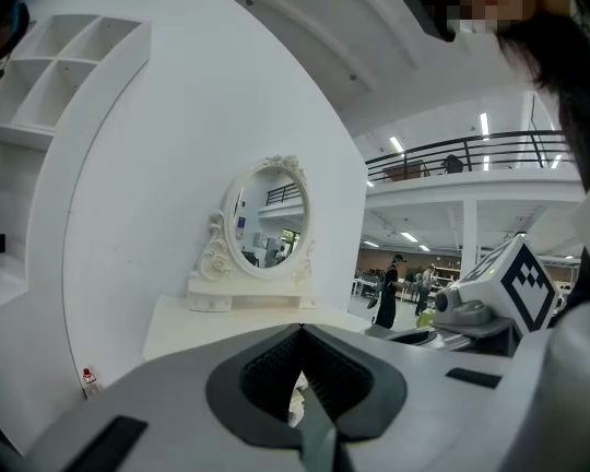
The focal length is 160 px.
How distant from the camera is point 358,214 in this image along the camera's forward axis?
1414mm

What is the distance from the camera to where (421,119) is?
324.4 cm

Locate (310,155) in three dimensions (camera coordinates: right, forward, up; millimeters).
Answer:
(105, 1067, 555)

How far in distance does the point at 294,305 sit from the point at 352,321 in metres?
0.327

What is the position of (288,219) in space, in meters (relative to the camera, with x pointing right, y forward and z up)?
(-0.037, 0.998, 0.104)

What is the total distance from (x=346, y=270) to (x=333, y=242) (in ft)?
1.005

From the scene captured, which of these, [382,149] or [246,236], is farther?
[382,149]

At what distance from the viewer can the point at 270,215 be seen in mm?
926

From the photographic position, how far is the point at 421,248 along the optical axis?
18.057 ft

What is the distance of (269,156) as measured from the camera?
83.2 centimetres

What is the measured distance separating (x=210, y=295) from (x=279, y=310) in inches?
13.78

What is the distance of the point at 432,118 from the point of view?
301.7 cm

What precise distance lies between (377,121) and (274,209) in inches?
188.03

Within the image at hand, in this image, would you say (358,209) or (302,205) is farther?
(358,209)

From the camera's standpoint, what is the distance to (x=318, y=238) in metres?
1.095

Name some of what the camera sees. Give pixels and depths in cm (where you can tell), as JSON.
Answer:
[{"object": "tabletop", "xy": [229, 325], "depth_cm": 53.0}, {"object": "mirror", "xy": [267, 220]}]

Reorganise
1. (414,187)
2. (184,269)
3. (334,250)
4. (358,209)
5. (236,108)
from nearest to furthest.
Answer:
(184,269) < (236,108) < (334,250) < (358,209) < (414,187)

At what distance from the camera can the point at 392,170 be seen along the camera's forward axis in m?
3.346
